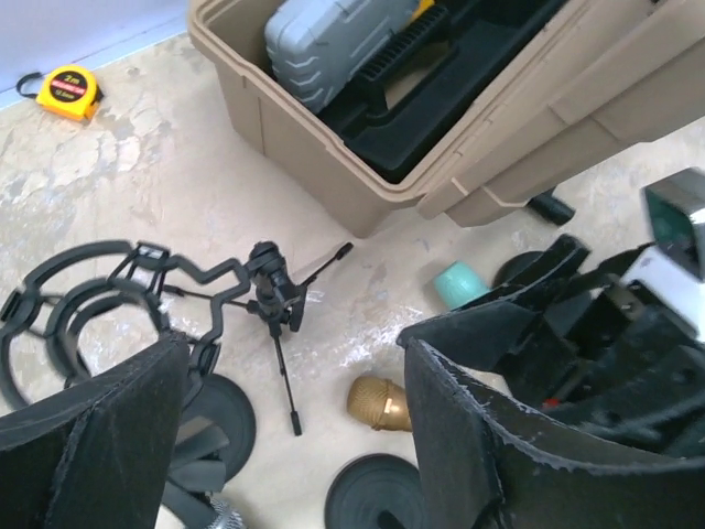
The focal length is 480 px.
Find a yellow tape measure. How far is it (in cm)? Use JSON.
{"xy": [69, 96], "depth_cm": 51.1}
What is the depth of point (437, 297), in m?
0.51
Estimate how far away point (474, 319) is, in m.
0.28
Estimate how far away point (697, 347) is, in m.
0.20
